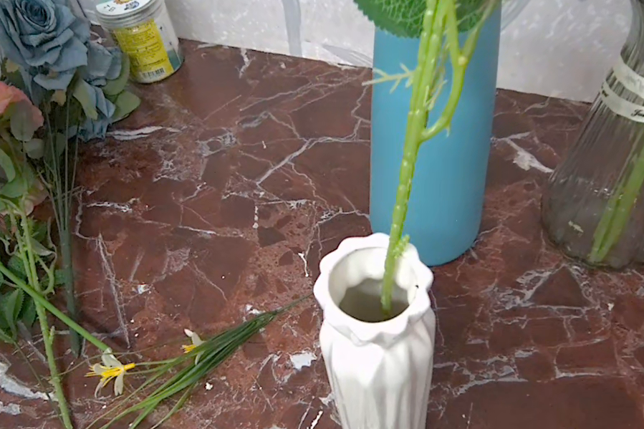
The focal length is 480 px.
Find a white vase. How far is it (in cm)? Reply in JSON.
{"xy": [376, 357], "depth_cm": 21.7}
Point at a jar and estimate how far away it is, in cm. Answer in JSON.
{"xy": [132, 13], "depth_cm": 57.9}
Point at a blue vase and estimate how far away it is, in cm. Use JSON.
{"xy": [453, 157], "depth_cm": 33.6}
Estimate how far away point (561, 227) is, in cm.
40.2
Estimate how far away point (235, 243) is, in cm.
47.7
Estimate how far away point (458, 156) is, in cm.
33.8
